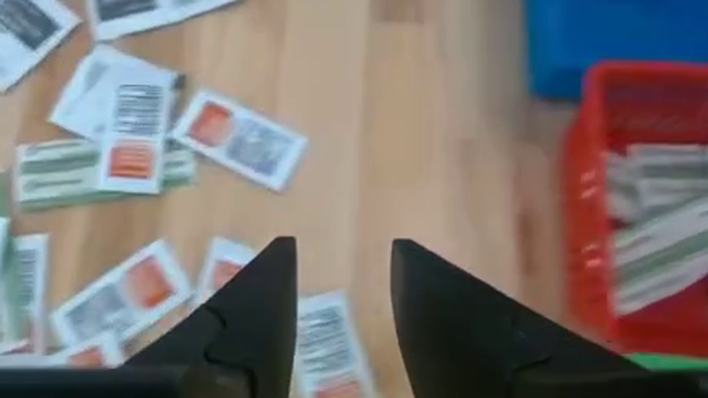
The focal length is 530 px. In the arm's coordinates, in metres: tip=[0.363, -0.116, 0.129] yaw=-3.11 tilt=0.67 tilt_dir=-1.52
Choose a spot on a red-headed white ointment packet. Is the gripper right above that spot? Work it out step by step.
Red-headed white ointment packet: pixel (331, 367)
Going straight down, the gripper lands at: (323, 302)
Error right in the picture ≈ 0.003 m
Error up in the picture ≈ -0.028 m
Picture right, in the arm's axes = (cos(yaw), sin(yaw)) = (cos(-3.11), sin(-3.11)) = (-1.000, -0.032)
Picture up, in the arm's axes = (-sin(yaw), cos(yaw)) = (0.032, -1.000)
Move = error right * picture right + error up * picture up = 0.003 * (-1.000, -0.032) + (-0.028) * (0.032, -1.000) = (-0.004, 0.028) m
New position = tip + move = (0.363, -0.116) + (-0.004, 0.028) = (0.359, -0.088) m
Distance to move = sqrt((-0.004)^2 + 0.028^2) = 0.028 m
Lined up (within 0.02 m)? 0.028 >= 0.02, so no
